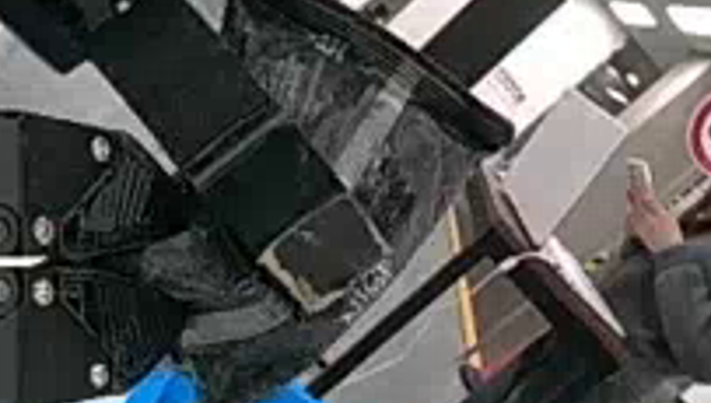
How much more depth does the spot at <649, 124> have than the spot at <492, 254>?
Around 4.0 m, I think.
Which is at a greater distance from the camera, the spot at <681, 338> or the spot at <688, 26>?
That's the spot at <688, 26>.
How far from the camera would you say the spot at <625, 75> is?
It's roughly 5.6 m from the lens.
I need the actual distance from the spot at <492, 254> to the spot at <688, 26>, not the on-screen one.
Best guess: 5.0 m.
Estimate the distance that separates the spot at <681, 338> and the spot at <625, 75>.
It's about 4.8 m.
